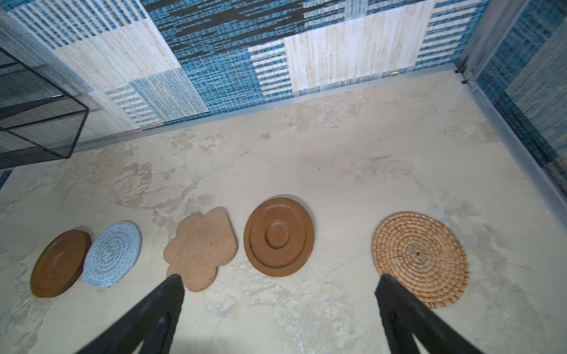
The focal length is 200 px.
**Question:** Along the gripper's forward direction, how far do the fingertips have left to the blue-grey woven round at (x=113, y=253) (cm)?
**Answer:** 19.8 cm

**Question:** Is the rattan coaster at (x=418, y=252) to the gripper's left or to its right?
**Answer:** Right

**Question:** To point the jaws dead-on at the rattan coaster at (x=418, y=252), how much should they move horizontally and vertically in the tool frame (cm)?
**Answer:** Right 18.1 cm / down 11.3 cm

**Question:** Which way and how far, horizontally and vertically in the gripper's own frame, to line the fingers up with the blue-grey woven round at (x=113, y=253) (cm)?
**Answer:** Left 29.3 cm / down 18.9 cm

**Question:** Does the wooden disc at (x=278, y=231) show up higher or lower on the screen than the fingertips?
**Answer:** Higher

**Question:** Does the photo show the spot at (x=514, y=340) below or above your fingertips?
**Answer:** Below

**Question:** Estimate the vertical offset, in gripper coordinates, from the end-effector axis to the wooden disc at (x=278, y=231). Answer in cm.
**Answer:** Down 12.5 cm

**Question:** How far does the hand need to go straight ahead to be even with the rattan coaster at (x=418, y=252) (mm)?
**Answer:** 124 mm

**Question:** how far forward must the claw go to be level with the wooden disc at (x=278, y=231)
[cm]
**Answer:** 17.6 cm

